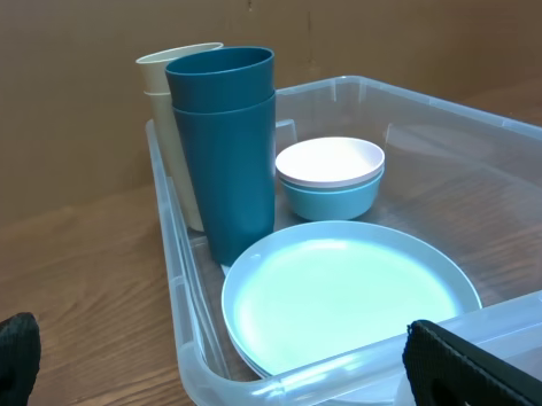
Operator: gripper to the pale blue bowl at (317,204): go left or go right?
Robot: right
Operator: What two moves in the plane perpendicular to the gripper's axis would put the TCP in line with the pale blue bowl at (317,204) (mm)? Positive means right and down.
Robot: 96, 104
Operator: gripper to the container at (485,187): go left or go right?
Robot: right
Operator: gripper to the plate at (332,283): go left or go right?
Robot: right
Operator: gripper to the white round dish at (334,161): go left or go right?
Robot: right
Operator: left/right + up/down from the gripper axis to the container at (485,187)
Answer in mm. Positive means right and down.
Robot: 223, 57
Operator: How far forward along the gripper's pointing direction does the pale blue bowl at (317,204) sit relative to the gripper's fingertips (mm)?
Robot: 280
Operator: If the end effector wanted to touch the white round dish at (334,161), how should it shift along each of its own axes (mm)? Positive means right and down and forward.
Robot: 121, 70, 321
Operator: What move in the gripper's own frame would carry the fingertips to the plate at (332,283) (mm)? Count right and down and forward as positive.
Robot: 93, 135, 188
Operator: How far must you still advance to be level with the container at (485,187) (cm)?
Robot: 22.0
